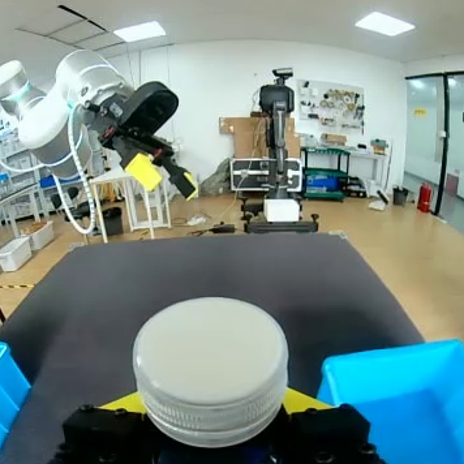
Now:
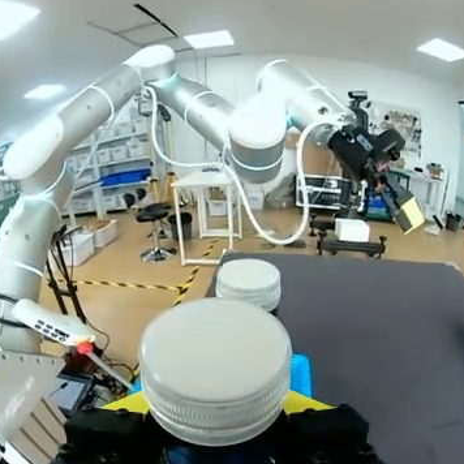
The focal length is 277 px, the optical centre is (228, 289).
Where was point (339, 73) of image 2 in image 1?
[276, 55]
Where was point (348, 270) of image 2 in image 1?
[178, 250]
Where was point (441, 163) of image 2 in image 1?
[385, 139]
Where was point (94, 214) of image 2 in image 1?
[32, 217]
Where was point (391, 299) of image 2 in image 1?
[208, 278]
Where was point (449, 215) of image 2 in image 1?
[395, 190]
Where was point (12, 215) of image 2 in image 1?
out of view
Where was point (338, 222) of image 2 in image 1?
[266, 203]
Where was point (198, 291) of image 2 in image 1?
hidden
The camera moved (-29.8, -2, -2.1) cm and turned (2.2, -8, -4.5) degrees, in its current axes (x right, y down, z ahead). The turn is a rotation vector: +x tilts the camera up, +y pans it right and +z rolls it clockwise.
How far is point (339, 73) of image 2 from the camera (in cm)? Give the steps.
Match in image 1: (276, 55)
Lens distortion: too large to triangulate
Estimated depth ≈ 305.0 cm
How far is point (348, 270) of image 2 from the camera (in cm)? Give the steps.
Match in image 1: (178, 250)
Lens distortion: too large to triangulate
Estimated depth ≈ 60.1 cm
